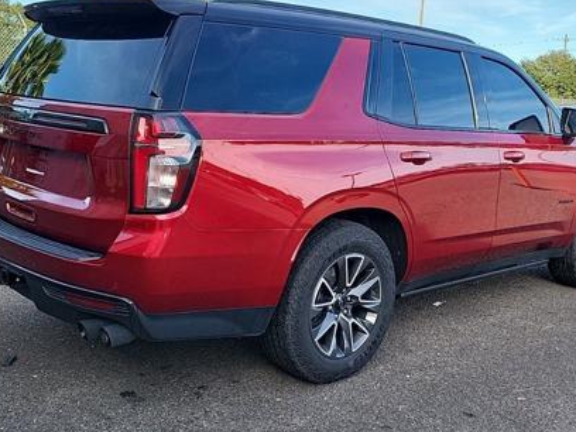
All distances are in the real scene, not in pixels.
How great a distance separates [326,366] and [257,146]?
122 cm

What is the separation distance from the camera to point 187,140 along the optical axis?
282 cm

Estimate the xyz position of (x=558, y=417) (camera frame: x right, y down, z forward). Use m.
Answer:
(1.32, 0.98, 3.30)

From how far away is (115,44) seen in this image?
3.15 m

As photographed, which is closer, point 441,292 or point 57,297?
point 57,297

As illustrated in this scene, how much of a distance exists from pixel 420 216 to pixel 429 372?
862 mm

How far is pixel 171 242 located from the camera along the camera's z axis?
2832mm

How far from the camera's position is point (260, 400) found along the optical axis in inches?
132

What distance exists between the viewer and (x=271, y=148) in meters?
3.07

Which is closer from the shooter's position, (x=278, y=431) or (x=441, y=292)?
(x=278, y=431)

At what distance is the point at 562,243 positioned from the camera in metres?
5.17

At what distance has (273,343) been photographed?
3399mm

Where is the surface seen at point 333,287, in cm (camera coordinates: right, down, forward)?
(24, 37, 353)

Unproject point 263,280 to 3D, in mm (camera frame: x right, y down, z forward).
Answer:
(-111, 292, 3128)

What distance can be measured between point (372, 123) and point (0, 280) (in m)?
2.04

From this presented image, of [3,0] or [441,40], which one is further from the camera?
[3,0]

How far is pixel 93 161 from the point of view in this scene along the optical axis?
2.94 metres

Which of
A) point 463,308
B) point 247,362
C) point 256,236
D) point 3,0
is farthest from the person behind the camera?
point 3,0

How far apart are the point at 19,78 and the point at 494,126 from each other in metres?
2.88

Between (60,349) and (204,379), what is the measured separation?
88 centimetres

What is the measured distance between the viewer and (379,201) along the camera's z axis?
354 cm

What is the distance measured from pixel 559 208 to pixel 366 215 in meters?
2.04

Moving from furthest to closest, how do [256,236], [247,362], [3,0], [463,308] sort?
[3,0]
[463,308]
[247,362]
[256,236]
